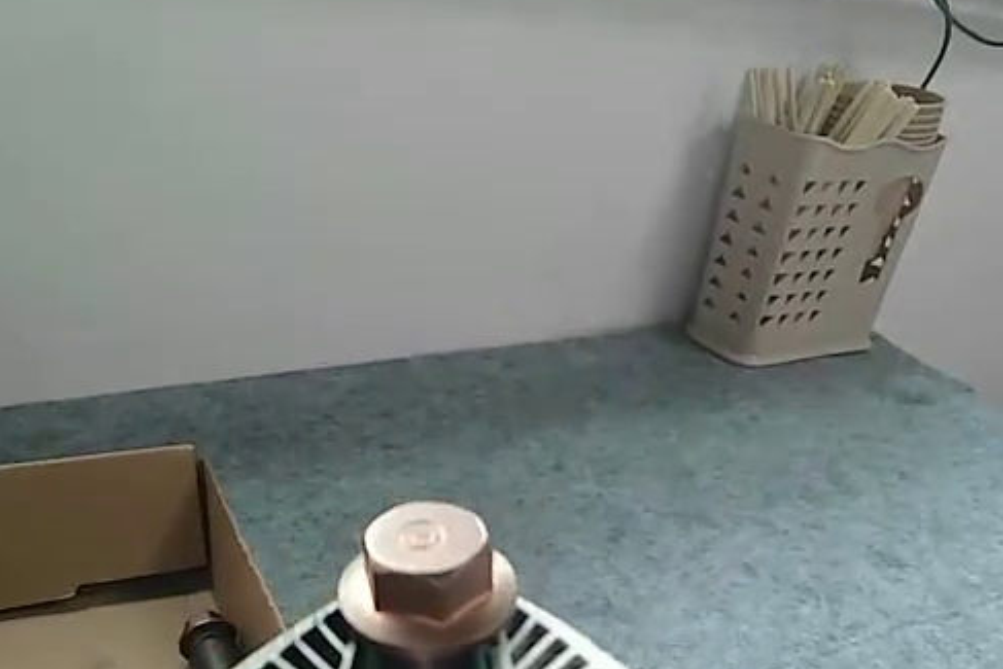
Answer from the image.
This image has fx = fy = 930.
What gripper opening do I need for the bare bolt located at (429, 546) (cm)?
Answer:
Around 1.4 cm across.
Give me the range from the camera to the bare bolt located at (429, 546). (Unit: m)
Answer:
Its depth is about 0.105 m.
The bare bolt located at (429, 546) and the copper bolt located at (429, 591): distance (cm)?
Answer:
0.6 cm
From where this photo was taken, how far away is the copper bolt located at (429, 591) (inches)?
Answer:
About 4.0 in from the camera.
